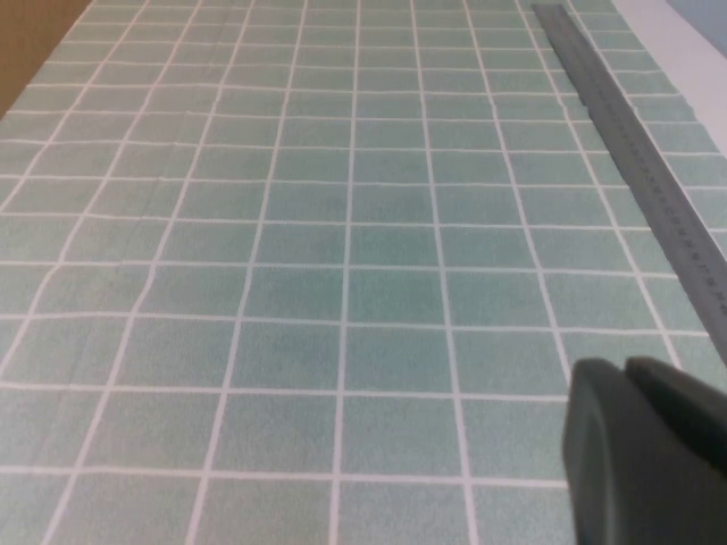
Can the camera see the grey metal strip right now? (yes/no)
Yes

